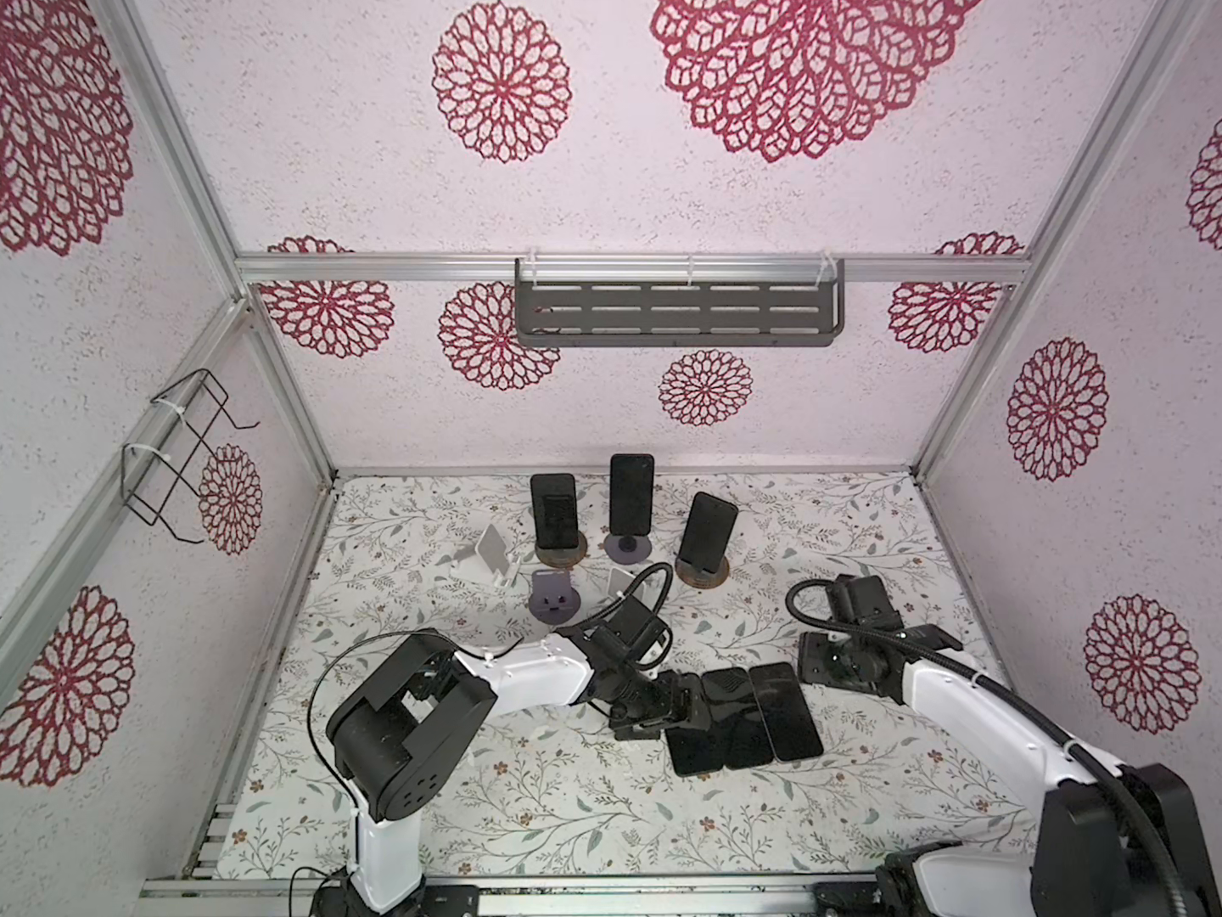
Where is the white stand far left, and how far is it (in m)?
(491, 548), 1.034 m
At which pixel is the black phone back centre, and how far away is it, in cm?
(632, 475), 101.5 cm
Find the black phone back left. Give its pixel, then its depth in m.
(554, 497), 1.129 m
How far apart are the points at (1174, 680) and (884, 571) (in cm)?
40.7
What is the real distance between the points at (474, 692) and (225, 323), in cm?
74.9
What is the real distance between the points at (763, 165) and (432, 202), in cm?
46.0
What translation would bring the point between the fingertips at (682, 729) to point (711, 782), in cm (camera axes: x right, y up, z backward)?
3.8, -6.9, 1.2
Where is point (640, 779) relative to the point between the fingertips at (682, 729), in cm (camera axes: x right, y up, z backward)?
-6.0, -6.3, 1.5
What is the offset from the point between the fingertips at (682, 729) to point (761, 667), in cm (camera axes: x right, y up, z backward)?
13.4, 6.6, -9.4
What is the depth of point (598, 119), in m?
0.81
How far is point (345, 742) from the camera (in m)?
0.50
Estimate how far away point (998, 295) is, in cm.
100.7
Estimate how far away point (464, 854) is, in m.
0.81
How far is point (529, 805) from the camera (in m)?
0.84
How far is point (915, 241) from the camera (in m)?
0.94
